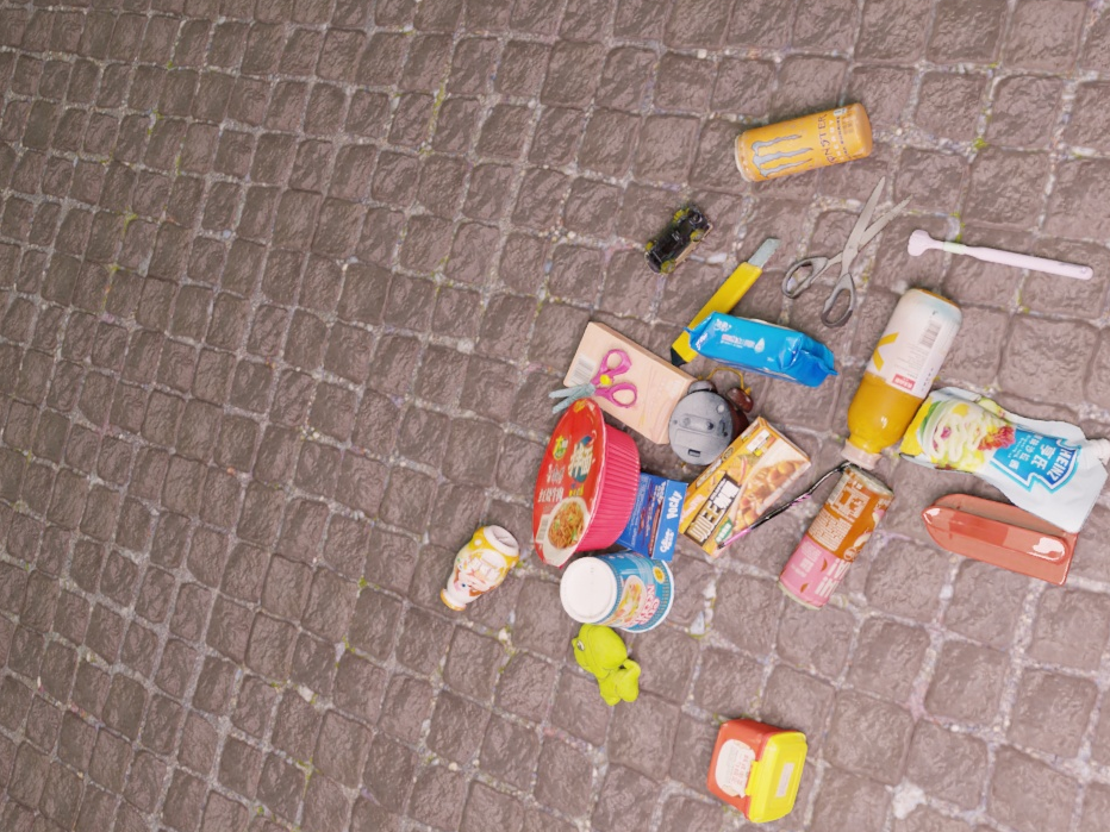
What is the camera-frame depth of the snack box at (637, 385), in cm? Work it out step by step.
Edges: (575, 350), (673, 410)
Real size parallel to the image plane ≈ 13.4 cm
Apparent size = √((673 − 575)² + (410 − 350)²) = 115 px
Focal length ≈ 1090 px
Depth = focal length × real size / apparent size = 1090 × 13.4 / 115 = 127.0 cm
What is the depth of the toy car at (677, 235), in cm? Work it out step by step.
Edges: (702, 211), (650, 267)
Real size parallel to the image plane ≈ 8.9 cm
Apparent size = √((702 − 650)² + (267 − 211)²) = 76 px
Depth = focal length × real size / apparent size = 1090 × 8.9 / 76 = 127.6 cm
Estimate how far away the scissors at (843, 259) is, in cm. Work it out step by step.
Edges: (883, 176), (792, 299)
Real size parallel to the image plane ≈ 16.7 cm
Apparent size = √((883 − 792)² + (299 − 176)²) = 153 px
Depth = focal length × real size / apparent size = 1090 × 16.7 / 153 = 119.0 cm
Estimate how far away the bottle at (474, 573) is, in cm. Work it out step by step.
Edges: (508, 531), (447, 606)
Real size parallel to the image plane ≈ 11.8 cm
Apparent size = √((508 − 447)² + (606 − 531)²) = 97 px
Depth = focal length × real size / apparent size = 1090 × 11.8 / 97 = 132.6 cm
